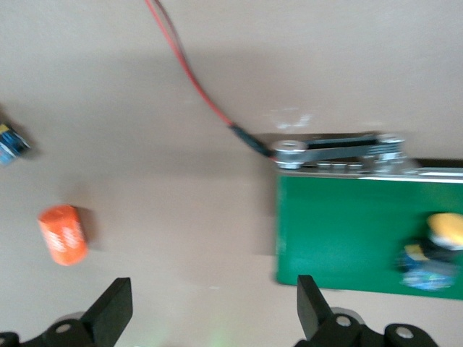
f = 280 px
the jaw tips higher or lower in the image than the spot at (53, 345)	higher
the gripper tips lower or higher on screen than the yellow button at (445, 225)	lower
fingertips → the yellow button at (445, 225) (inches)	9.2
